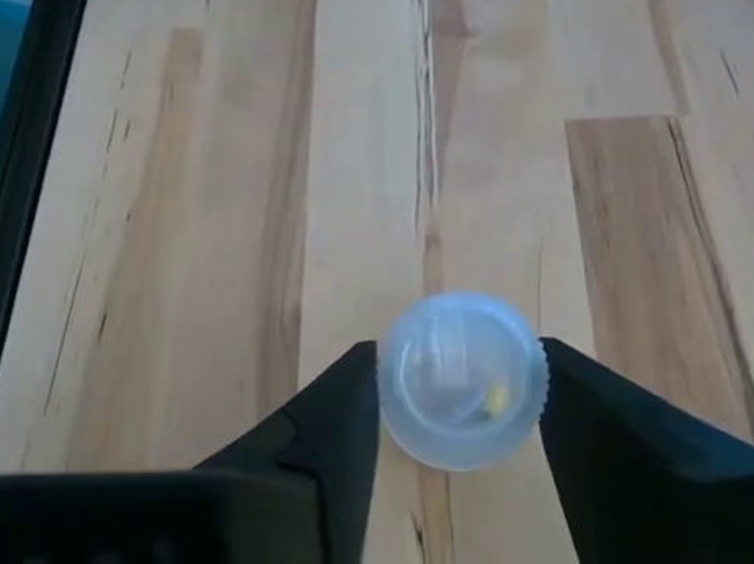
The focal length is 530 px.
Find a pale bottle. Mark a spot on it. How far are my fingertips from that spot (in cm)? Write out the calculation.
Where the fingertips would meet: at (462, 362), depth ~ 10.9 cm
Pale bottle: at (461, 382), depth ~ 9.4 cm
Ahead = object depth - fingertip depth = 9.4 - 10.9 = -1.5 cm
Right of the fingertips ~ -0.2 cm
Down from the fingertips ~ 0.1 cm
Total distance = sqrt(ahead**2 + right**2 + down**2) = sqrt((-1.5)**2 + (-0.2)**2 + 0.1**2) = 1.5 cm
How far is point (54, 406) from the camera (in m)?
0.158
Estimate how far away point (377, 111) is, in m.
0.187
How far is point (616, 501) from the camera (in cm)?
7.1
